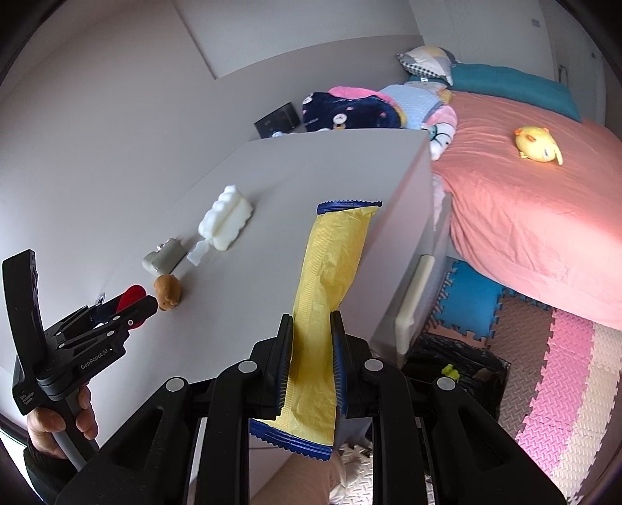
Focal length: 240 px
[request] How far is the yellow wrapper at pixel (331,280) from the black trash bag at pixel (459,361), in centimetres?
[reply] 71 cm
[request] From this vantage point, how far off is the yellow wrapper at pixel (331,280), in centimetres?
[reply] 12 cm
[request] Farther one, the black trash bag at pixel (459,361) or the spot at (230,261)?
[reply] the black trash bag at pixel (459,361)
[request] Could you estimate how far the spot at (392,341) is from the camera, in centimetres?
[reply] 59 cm
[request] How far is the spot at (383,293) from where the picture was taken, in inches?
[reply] 12 in
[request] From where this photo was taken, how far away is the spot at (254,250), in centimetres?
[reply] 27 cm
